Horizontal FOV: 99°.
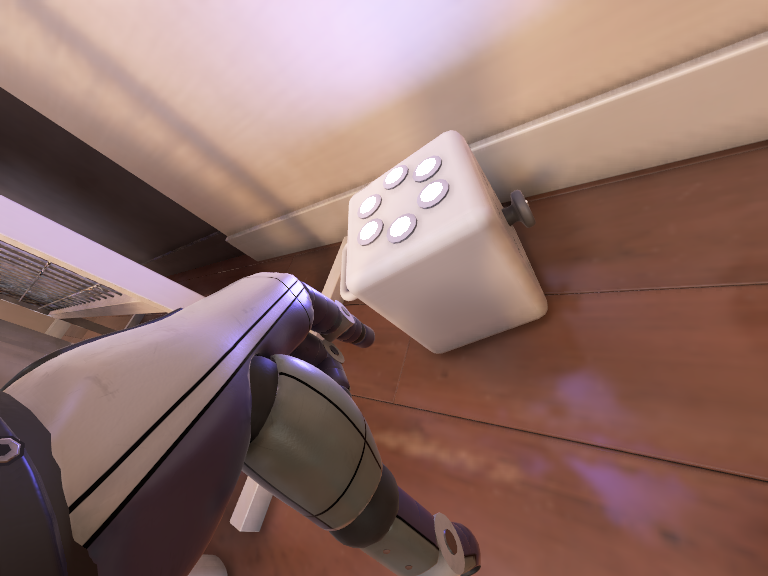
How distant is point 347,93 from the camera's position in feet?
1.263

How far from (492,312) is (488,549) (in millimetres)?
199

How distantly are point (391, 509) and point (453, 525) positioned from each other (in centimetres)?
4.5

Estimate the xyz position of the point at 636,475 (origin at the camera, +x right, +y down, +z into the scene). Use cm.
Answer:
(18.5, 13.7, 24.0)

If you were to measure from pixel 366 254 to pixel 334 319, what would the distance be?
138 millimetres

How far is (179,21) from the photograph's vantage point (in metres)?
0.365

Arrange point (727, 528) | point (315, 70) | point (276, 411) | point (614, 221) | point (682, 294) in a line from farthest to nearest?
point (315, 70), point (614, 221), point (682, 294), point (727, 528), point (276, 411)

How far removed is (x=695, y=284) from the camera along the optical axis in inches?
10.84

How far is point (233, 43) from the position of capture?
0.370m

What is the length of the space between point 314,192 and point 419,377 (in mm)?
364

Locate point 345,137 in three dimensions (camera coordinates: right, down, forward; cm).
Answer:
(-5.2, -20.4, 44.4)

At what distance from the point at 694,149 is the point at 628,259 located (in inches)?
4.94

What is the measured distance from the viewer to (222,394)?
0.063 m

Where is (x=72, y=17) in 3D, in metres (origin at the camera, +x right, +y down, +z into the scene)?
(-0.378, -0.329, 0.398)

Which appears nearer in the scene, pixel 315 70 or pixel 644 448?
pixel 644 448

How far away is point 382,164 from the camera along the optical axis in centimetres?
46.8

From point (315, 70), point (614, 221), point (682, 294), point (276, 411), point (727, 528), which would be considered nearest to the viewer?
point (276, 411)

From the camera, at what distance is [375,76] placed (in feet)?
1.174

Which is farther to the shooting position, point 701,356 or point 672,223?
point 672,223

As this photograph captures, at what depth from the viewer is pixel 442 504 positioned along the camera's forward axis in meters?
0.309

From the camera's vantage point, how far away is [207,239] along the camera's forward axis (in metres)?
0.948

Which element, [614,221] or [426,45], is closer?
[426,45]

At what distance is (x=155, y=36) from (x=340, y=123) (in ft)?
0.768
